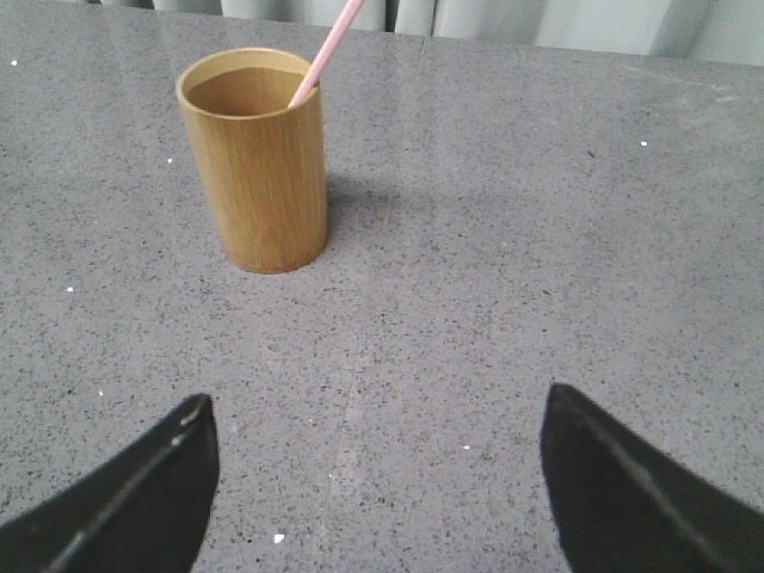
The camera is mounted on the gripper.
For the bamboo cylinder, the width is eight centimetres.
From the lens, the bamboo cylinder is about thirty-three centimetres away.
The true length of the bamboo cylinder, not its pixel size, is fifteen centimetres.
